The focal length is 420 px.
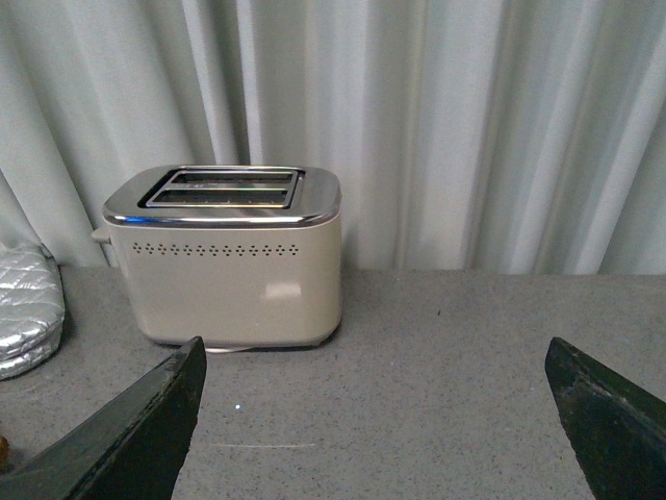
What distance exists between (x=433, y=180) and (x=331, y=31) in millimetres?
243

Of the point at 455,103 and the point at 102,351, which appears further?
the point at 455,103

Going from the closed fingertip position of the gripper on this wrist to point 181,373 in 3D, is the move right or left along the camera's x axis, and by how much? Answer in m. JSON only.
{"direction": "left", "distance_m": 0.039}

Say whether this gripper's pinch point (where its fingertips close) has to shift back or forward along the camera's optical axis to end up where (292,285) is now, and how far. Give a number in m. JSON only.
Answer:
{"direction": "forward", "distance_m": 0.337}

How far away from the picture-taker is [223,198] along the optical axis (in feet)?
1.440

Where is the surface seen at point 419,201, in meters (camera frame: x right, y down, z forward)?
(0.131, -0.082, 0.632)

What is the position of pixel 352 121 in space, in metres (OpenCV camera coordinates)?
(0.025, -0.179, 0.555)

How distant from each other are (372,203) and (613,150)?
33.5 cm

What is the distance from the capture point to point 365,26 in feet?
1.575

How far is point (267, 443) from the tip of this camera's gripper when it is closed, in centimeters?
33.3

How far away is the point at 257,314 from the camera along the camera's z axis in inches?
17.89

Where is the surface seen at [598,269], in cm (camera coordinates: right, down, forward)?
(42.1, 2.3, 65.3)

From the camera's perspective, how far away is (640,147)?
0.536 metres

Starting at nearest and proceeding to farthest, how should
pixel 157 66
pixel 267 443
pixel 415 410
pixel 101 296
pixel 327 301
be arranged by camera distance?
pixel 267 443
pixel 415 410
pixel 327 301
pixel 157 66
pixel 101 296

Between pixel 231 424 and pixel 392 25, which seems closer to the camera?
pixel 231 424

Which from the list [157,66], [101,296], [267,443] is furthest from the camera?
[101,296]

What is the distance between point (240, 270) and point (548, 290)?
0.449 metres

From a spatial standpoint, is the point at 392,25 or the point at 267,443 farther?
the point at 392,25

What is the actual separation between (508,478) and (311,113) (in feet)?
1.598

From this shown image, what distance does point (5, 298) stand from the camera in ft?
1.726

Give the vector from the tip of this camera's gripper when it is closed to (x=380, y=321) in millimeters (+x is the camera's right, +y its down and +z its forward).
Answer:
(53, 64, 440)

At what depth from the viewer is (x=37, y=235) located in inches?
24.49

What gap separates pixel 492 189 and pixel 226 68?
0.411m

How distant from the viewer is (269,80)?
1.757 feet

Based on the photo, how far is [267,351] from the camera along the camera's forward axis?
492 mm

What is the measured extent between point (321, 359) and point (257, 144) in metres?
0.297

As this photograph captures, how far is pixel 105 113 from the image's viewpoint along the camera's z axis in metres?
0.541
